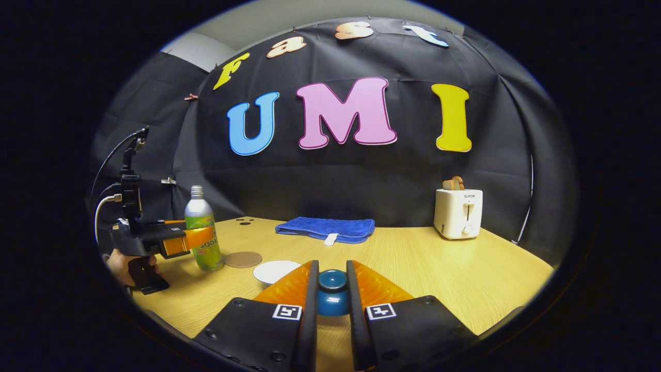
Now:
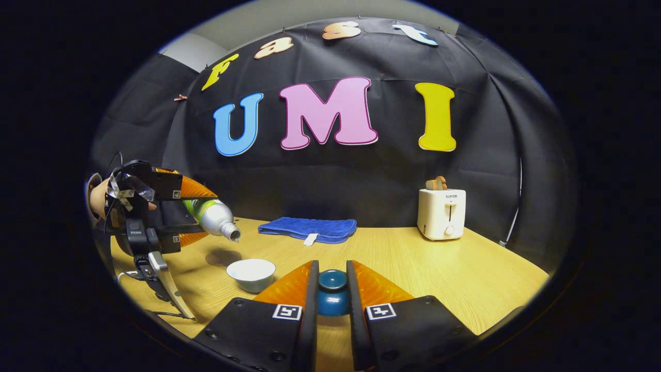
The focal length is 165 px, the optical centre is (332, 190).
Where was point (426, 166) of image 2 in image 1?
[443, 166]
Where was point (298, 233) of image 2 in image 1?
[317, 233]
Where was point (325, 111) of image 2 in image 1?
[343, 111]
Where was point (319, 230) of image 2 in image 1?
[339, 230]
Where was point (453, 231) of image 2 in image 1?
[470, 230]
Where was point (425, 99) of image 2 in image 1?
[442, 101]
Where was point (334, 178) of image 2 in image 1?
[353, 178]
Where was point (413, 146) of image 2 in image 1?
[431, 147]
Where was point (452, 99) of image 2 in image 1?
[467, 100]
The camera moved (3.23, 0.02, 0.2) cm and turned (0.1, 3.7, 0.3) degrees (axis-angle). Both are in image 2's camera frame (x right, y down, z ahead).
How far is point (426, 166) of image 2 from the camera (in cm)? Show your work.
Match in image 1: (443, 166)
Lens distortion: too large to triangulate
Estimated depth ≈ 51.1 cm
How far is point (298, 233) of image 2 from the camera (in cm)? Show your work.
Match in image 1: (317, 233)
Lens distortion: too large to triangulate
Estimated depth ≈ 54.2 cm
